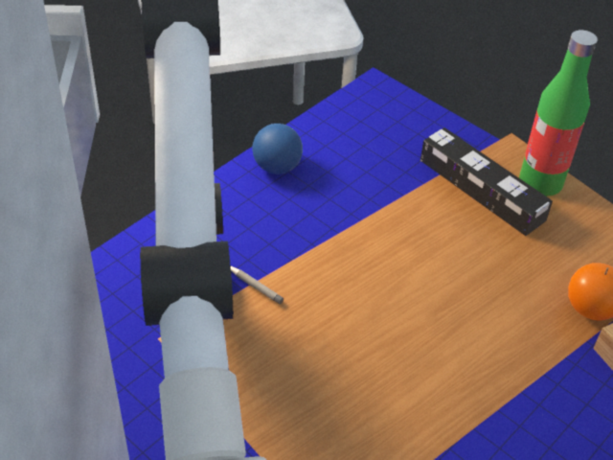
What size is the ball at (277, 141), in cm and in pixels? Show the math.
Physical size ~ 6.5 cm
Opposite edges: (277, 124), (277, 173)
Size in pixels = 173 - 124 = 49 px
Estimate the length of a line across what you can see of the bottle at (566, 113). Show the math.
Physical size ~ 5.8 cm
Opposite edges: (538, 104), (584, 119)
Size in pixels = sqrt((584 - 538)**2 + (119 - 104)**2) = 48 px
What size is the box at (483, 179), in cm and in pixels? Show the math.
Physical size ~ 19.2 cm
Opposite edges: (424, 139), (544, 222)
Size in pixels = sqrt((544 - 424)**2 + (222 - 139)**2) = 146 px
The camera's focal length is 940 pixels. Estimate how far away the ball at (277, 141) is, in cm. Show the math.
Distance = focal length * physical size / size in pixels = 940 * 6.5 / 49 = 124.7 cm
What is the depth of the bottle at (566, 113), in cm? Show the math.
Distance = focal length * physical size / size in pixels = 940 * 5.8 / 48 = 113.6 cm
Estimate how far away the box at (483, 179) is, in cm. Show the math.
Distance = focal length * physical size / size in pixels = 940 * 19.2 / 146 = 123.6 cm
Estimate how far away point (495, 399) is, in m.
1.030
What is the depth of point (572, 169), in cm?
241.4
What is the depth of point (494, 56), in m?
2.741
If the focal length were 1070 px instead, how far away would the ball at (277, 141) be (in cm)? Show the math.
Distance = focal length * physical size / size in pixels = 1070 * 6.5 / 49 = 141.9 cm
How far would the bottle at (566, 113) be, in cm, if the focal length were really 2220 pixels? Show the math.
Distance = focal length * physical size / size in pixels = 2220 * 5.8 / 48 = 268.2 cm
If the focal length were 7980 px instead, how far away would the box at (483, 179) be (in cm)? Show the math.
Distance = focal length * physical size / size in pixels = 7980 * 19.2 / 146 = 1049.4 cm
